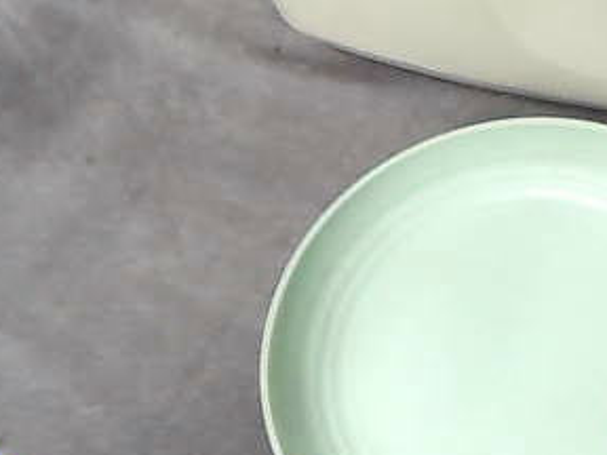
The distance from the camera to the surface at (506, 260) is 40.2 cm.
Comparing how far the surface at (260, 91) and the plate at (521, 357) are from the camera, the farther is the surface at (260, 91).
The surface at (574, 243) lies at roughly 39.5 cm from the camera.
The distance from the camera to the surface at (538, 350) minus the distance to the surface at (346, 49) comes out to -10.0 cm.
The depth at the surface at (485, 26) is 38.8 cm.
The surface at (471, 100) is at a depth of 45.2 cm.
